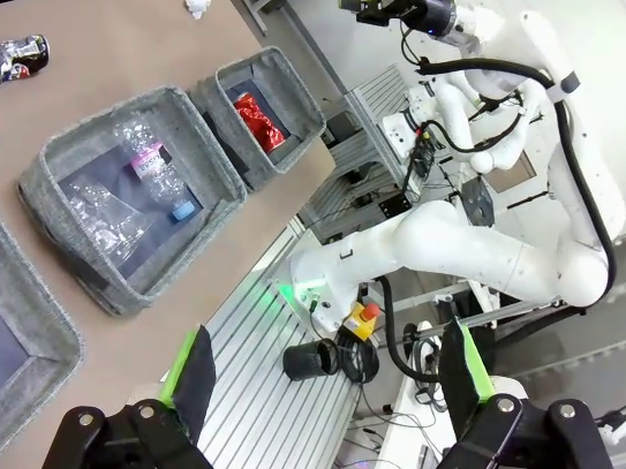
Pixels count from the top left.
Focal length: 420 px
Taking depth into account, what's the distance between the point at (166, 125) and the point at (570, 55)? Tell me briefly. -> Straight-line distance, the point at (166, 125) to the point at (570, 55): 3349mm.
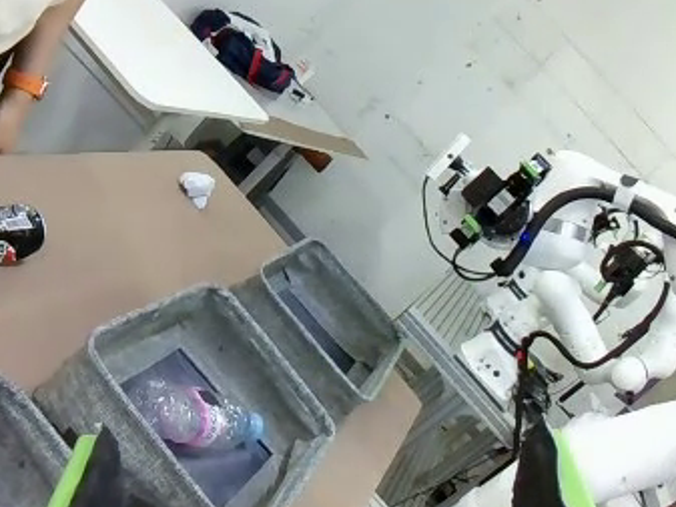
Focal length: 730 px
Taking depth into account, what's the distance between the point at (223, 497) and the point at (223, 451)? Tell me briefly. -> Straight-line distance, the point at (223, 497) to the point at (223, 451): 60mm.
